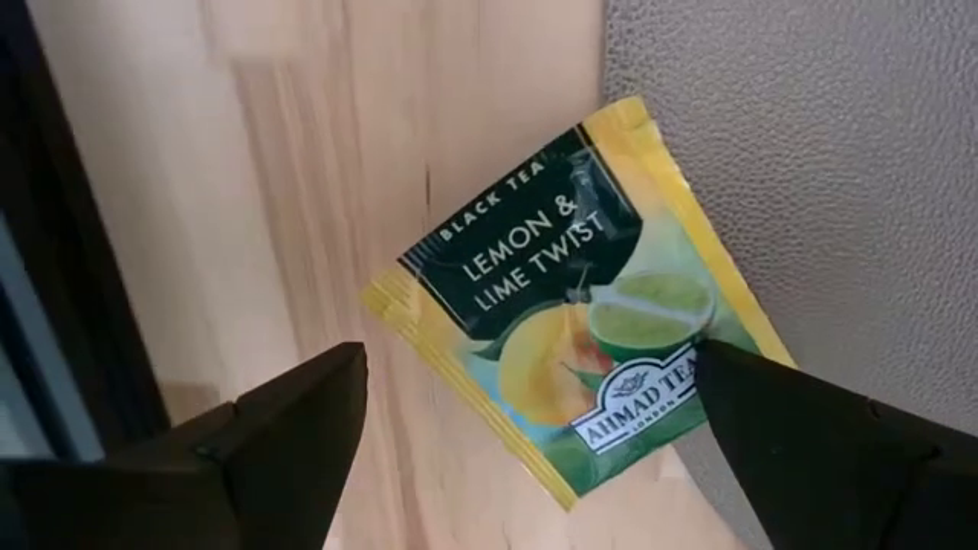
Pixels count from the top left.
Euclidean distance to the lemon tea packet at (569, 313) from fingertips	1.6 centimetres
